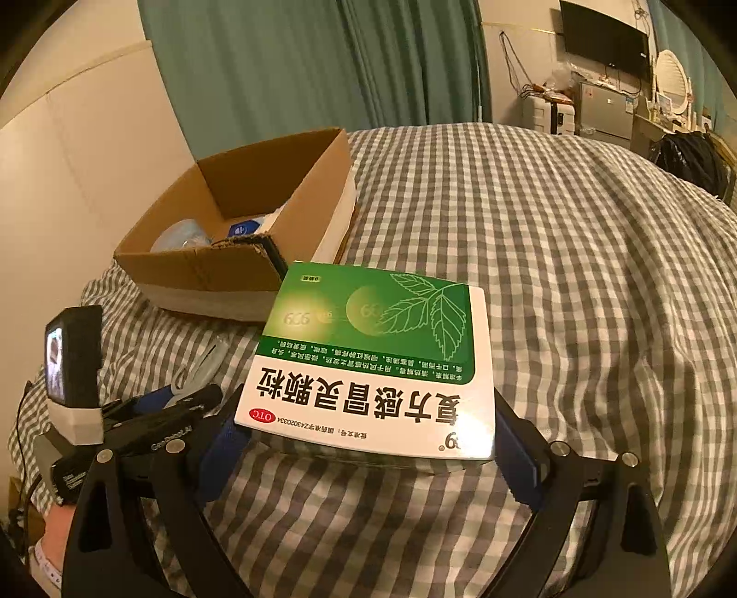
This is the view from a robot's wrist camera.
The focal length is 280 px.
how far is it pixel [596, 376] to pixel [177, 354]
Answer in cm. Leave out the unit.
Answer:
35.8
distance from camera to pixel [299, 154], in cm? Leave out the unit.
Answer:
27.7
please estimate depth for pixel [342, 183]
Answer in cm. Leave out the unit.
Answer:
25.9
I'd like the distance from the camera to pixel [177, 354]. Answer in cm. Leave out the unit.
Answer:
23.7
